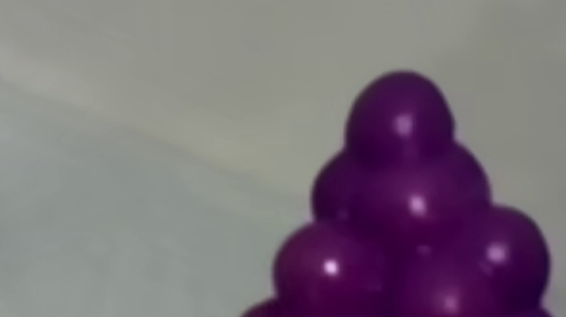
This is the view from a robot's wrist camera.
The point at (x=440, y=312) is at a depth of 104 millimetres.
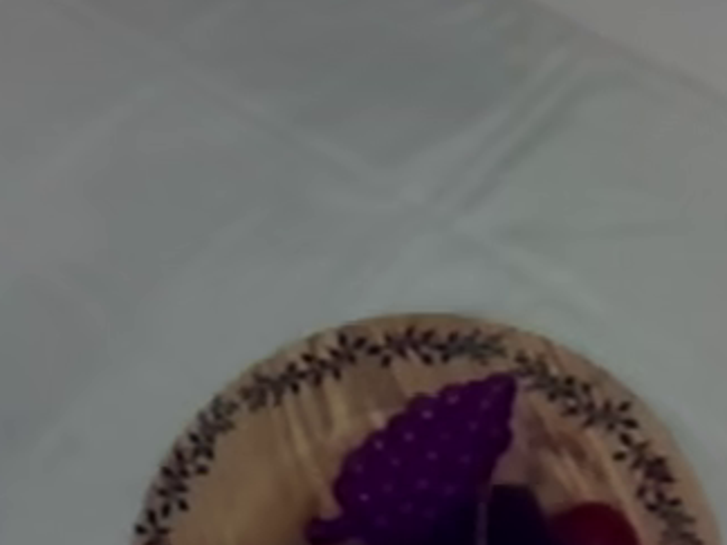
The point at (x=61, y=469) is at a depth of 479 millimetres.
